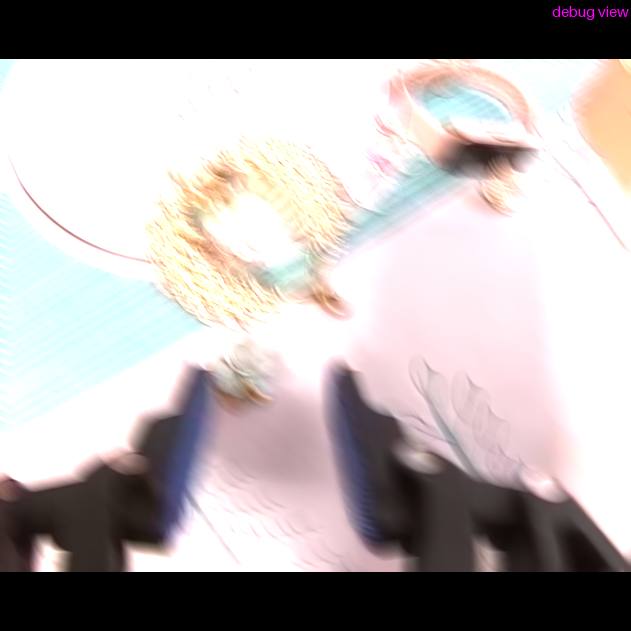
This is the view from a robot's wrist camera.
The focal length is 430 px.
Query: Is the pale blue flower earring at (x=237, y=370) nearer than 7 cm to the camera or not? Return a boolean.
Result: false
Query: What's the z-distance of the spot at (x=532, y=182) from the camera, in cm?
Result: The camera is 17.6 cm from the spot at (x=532, y=182).
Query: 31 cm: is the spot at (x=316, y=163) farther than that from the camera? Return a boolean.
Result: false
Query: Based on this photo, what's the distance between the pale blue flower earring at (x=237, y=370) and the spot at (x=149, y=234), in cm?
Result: My estimate is 5.9 cm.
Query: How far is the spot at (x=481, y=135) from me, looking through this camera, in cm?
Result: About 14.9 cm from the camera.
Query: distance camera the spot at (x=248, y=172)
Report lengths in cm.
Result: It's about 15.0 cm away.
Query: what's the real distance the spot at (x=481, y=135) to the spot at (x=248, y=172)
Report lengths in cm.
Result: That's roughly 9.2 cm.
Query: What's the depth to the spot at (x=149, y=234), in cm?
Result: Estimated at 14.8 cm.
